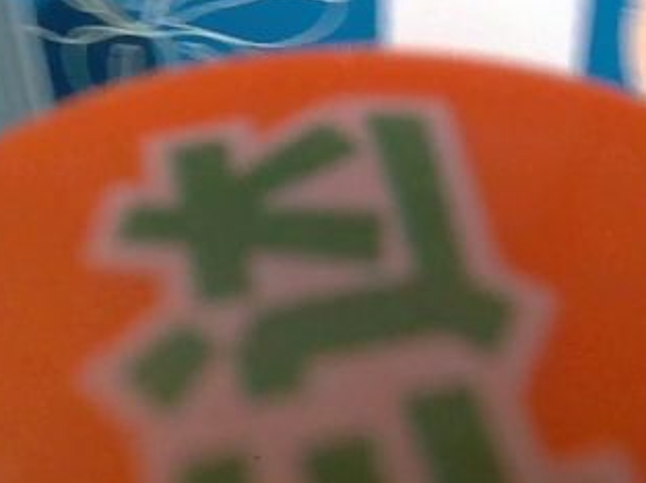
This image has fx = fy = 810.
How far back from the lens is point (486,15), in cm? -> The camera is 49.1 cm from point (486,15).
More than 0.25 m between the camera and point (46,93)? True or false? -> true
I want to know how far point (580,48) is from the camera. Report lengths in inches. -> 19.3 in.
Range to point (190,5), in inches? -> 20.8 in.
